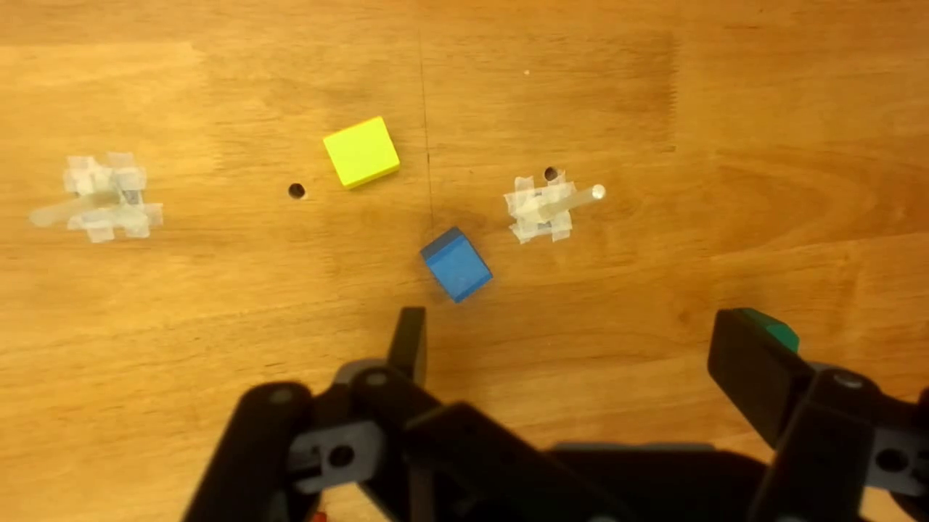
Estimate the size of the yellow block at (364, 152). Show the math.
Actual span ≈ 3.4 cm
Edge pixels: (333, 164), (391, 142)
Span in pixels = √((391 − 333)² + (164 − 142)²) = 62 px
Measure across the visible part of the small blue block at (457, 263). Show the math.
Actual span ≈ 2.9 cm
Edge pixels: (436, 279), (475, 251)
Span in pixels = √((475 − 436)² + (279 − 251)²) = 48 px
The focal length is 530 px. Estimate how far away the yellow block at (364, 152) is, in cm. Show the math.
Distance = focal length × actual span / span in pixels = 530 × 3.4 / 62 = 29.1 cm
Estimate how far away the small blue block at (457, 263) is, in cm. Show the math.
Distance = focal length × actual span / span in pixels = 530 × 2.9 / 48 = 32.0 cm
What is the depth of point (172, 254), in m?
0.312
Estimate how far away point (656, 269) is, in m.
0.378
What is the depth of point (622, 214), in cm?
36.3
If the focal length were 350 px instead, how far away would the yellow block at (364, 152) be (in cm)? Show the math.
Distance = focal length × actual span / span in pixels = 350 × 3.4 / 62 = 19.2 cm
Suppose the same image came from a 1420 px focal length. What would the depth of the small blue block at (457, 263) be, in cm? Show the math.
Distance = focal length × actual span / span in pixels = 1420 × 2.9 / 48 = 85.8 cm
